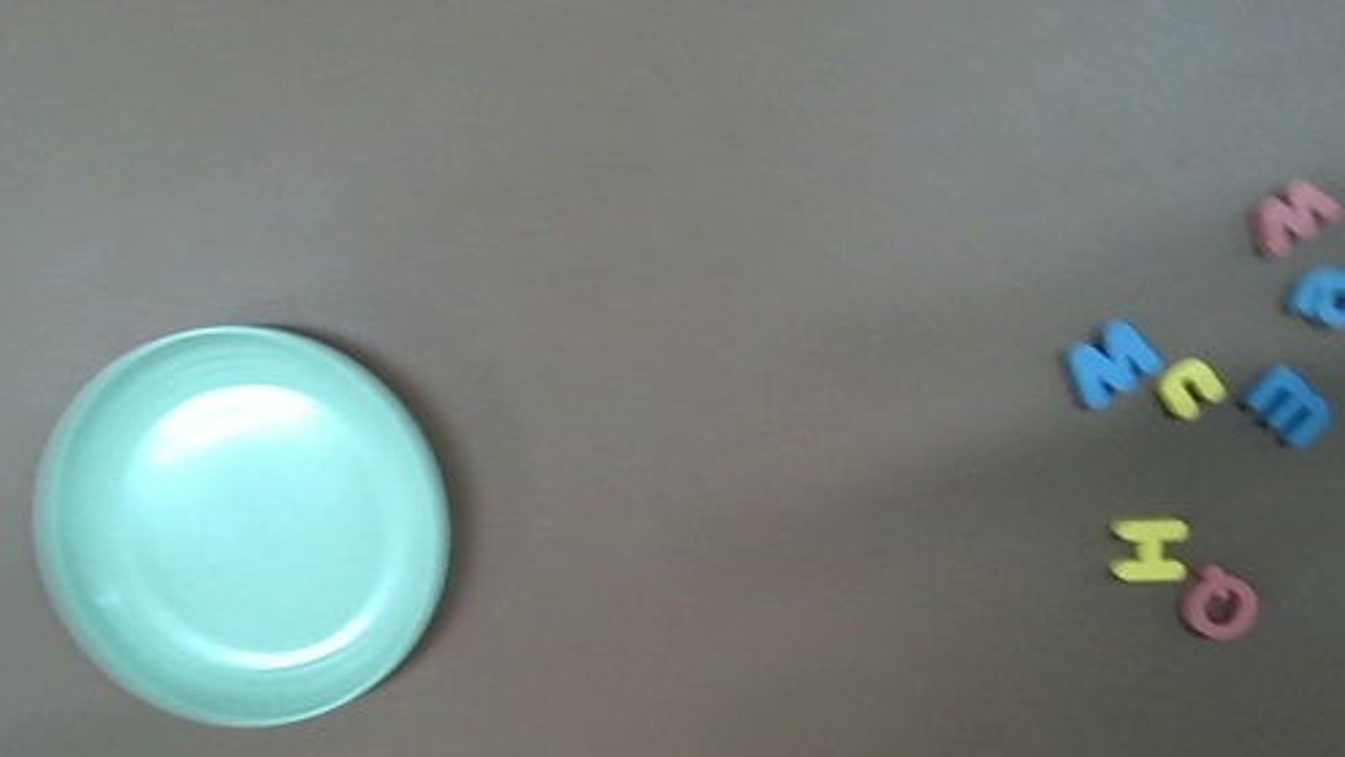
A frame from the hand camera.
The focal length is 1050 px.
Q: In a right-to-left scan of the image, is the blue letter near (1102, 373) met after or before the midpoint?
A: before
Q: The blue letter would vanish from the frame earliest under a pan in which direction, left or right?
A: left
